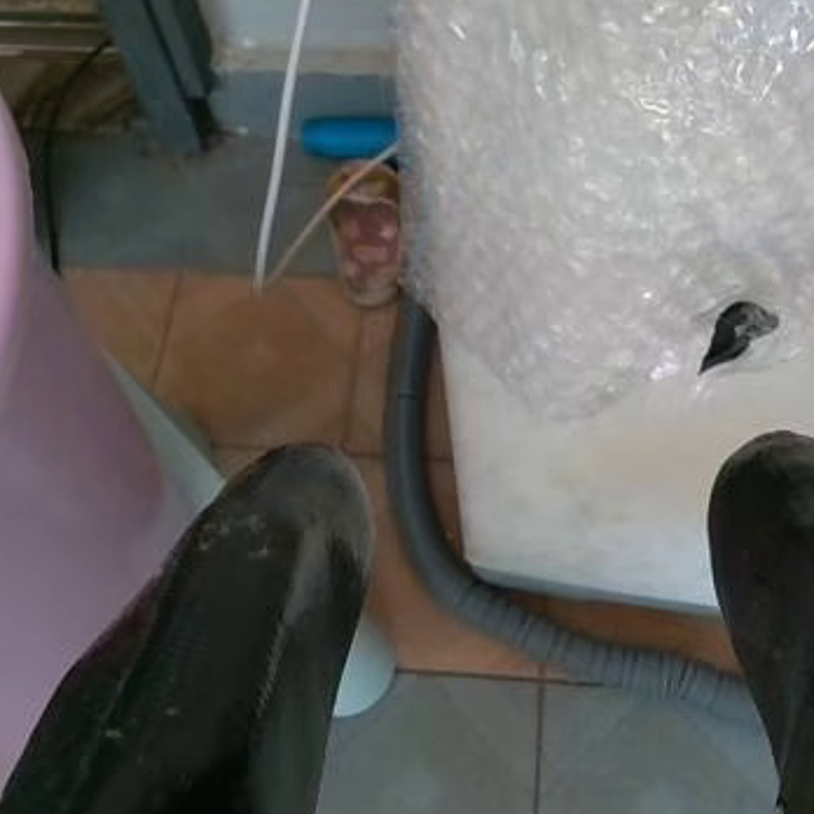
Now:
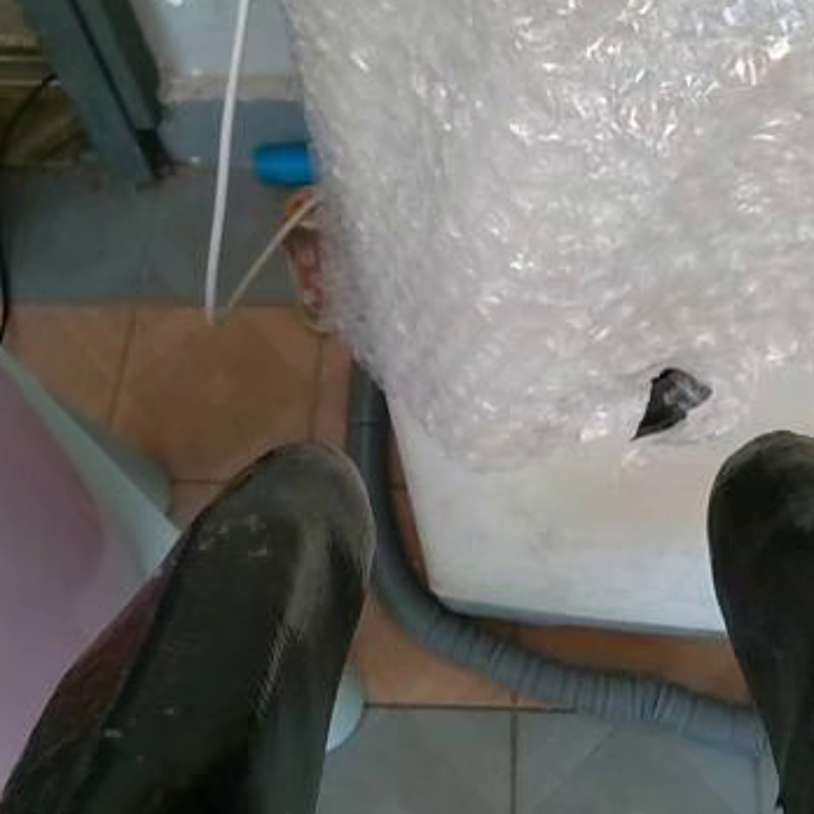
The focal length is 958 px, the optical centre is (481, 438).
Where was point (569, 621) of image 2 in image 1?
[599, 595]
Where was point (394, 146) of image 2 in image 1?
[489, 107]
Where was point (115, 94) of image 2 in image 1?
[169, 63]
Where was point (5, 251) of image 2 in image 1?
[56, 214]
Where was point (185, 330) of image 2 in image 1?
[229, 298]
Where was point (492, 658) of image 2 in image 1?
[522, 629]
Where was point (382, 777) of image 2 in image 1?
[410, 741]
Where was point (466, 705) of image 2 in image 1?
[494, 674]
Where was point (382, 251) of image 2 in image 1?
[466, 211]
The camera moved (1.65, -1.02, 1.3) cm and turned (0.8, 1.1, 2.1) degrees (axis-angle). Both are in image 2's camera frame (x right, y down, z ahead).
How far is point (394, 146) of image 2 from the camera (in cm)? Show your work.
Same point in image 1: (489, 107)
Lens distortion: small
Without the rotation = (489, 107) rotated by (-0.8, -1.1, -2.1) degrees = (459, 122)
Shift in x = 459 - 394 = 65 px
Pixels from centre = 459 - 481 = -22 px
Depth = (focal length * move right - pixels from centre * move ahead) / shift = (958 * 1.65 - (-22) * 1.3) / 65 = (1580.7 - (-28.6)) / 65 = 1609.3 / 65 = 24.8 cm
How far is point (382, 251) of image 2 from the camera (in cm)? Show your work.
Same point in image 1: (466, 211)
Lens distortion: small
Without the rotation = (466, 211) rotated by (-0.8, -1.1, -2.1) degrees = (440, 226)
Shift in x = 440 - 382 = 58 px
Pixels from centre = 440 - 481 = -41 px
Depth = (focal length * move right - pixels from centre * move ahead) / shift = (958 * 1.65 - (-41) * 1.3) / 58 = (1580.7 - (-53.3)) / 58 = 1634 / 58 = 28.2 cm
